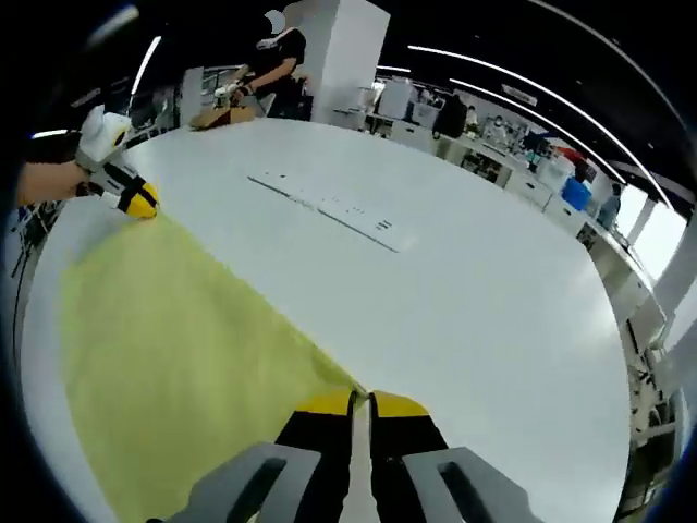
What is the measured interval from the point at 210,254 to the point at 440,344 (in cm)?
22.7

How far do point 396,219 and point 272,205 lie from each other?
166mm

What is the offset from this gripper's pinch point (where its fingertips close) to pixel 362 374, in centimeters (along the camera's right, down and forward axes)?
(-0.9, 0.5, 1.8)

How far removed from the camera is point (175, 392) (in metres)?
0.102

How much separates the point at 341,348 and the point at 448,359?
8.2 centimetres

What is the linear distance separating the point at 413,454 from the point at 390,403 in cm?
3.6

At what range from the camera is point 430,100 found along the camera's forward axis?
1.531 metres

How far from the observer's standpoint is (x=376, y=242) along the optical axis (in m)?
0.252

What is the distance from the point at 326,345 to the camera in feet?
0.511

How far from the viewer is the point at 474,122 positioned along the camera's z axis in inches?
153.38

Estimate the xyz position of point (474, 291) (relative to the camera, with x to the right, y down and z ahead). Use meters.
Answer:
(0.122, 0.008, 0.222)

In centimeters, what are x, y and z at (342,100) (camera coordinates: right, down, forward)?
(-17.3, -200.2, 194.2)

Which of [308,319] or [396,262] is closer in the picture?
[308,319]

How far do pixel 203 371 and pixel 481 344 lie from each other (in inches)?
8.48

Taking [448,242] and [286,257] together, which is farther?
[448,242]

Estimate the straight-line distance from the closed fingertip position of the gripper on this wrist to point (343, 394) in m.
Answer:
0.035

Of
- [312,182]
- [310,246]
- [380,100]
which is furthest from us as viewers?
[380,100]

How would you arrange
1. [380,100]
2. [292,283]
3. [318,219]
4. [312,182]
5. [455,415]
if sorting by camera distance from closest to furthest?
[455,415] → [292,283] → [318,219] → [312,182] → [380,100]

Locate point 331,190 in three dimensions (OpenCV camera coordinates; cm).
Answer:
(-4.1, -14.3, 33.1)

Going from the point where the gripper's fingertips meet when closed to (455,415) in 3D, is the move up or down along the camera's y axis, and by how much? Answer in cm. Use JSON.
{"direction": "down", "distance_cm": 3.5}

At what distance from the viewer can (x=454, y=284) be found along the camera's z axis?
22.4 cm

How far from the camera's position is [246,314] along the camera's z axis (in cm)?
15.3

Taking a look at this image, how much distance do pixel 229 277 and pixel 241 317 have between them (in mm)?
46

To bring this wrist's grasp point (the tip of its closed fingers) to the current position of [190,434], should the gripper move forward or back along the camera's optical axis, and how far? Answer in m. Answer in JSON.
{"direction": "back", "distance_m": 0.041}

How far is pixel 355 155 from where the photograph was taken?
502 mm

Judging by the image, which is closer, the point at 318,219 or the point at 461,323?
the point at 461,323

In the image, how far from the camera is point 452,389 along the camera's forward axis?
0.144 m
